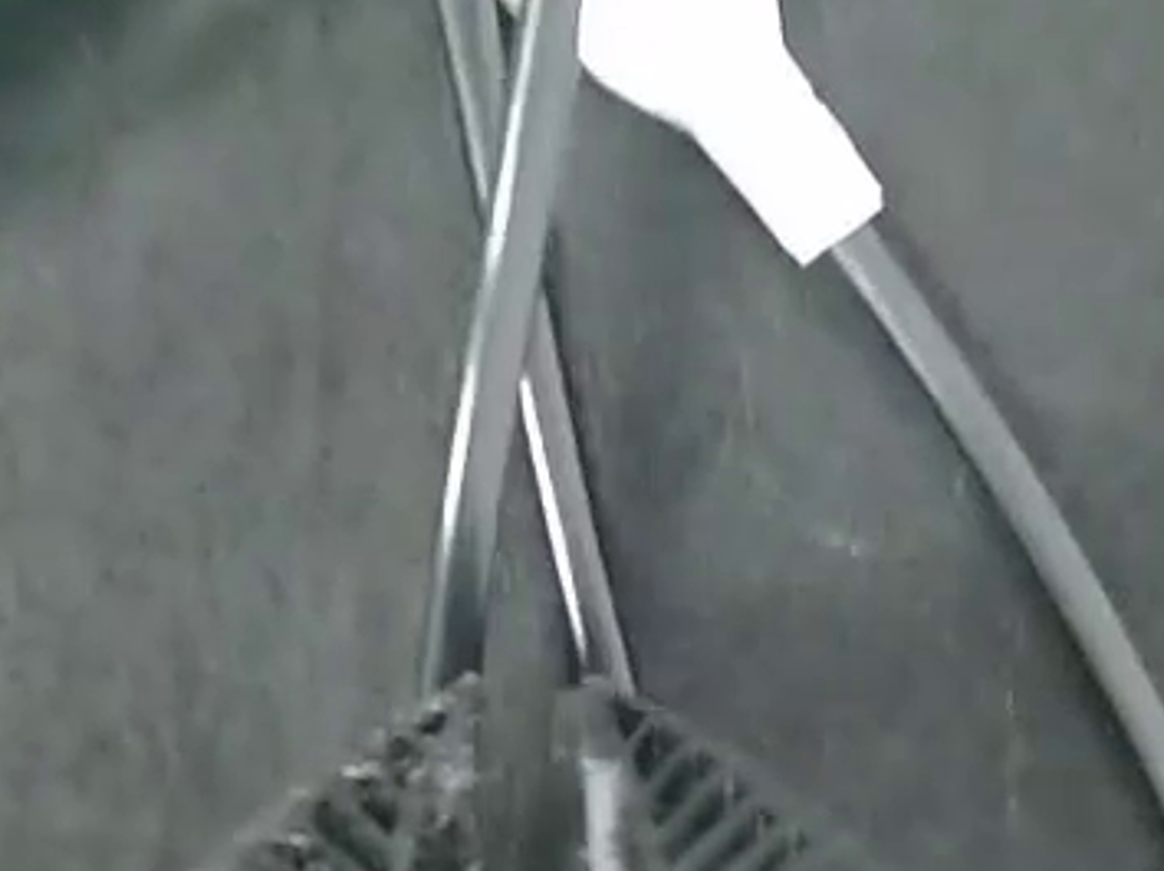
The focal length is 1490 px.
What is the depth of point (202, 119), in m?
0.139
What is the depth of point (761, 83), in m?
0.136
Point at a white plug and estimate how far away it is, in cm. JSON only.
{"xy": [679, 1], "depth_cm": 13.4}
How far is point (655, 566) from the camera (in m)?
0.148
